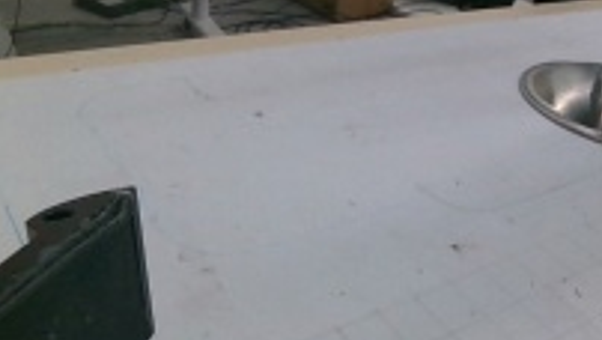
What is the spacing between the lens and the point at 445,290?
0.279 m

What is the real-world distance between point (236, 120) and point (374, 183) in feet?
0.323

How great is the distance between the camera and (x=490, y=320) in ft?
0.869

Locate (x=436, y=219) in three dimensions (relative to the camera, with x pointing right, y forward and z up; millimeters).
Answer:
(69, 324, -25)

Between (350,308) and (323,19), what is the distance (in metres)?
2.233

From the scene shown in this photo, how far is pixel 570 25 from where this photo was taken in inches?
24.47

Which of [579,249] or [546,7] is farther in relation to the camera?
[546,7]

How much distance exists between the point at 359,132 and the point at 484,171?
7.9cm

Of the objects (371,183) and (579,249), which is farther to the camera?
(371,183)

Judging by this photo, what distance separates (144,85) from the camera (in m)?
0.426

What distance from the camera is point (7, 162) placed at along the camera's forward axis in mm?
342

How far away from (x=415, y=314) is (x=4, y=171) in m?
0.211

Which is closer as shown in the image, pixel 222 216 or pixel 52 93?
pixel 222 216

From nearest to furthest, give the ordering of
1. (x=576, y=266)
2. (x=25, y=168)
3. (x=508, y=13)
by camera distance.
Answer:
(x=576, y=266) < (x=25, y=168) < (x=508, y=13)

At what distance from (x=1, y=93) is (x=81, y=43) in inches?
69.18

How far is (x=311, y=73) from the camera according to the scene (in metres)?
0.466

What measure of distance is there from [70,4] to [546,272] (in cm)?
228.9

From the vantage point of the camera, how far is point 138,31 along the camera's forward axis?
7.143 ft

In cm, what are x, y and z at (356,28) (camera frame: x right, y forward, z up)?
(4.8, 55.1, 12.0)

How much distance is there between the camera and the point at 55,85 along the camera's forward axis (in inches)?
16.46

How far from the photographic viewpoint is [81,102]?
15.80 inches

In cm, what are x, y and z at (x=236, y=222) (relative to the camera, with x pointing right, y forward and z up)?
(-2.9, 31.2, -2.5)

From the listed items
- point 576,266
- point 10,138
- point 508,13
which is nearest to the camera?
point 576,266
